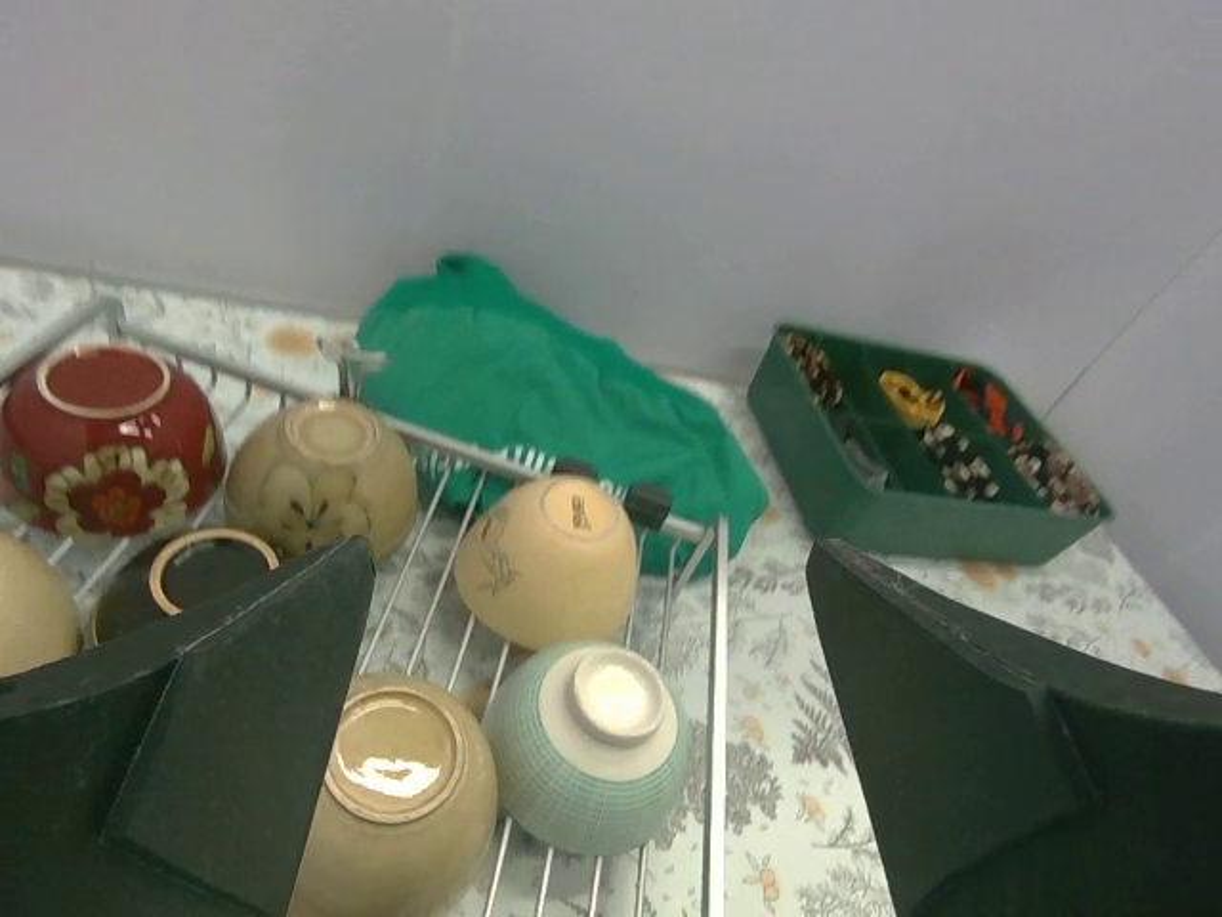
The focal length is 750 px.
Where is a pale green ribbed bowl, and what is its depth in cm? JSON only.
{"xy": [579, 812], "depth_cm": 34.5}
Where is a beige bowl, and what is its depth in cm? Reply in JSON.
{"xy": [545, 568], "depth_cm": 41.2}
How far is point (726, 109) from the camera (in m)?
0.615
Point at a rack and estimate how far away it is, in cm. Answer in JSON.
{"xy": [417, 635], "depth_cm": 46.3}
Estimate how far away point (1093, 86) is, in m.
0.654
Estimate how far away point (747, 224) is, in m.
0.697
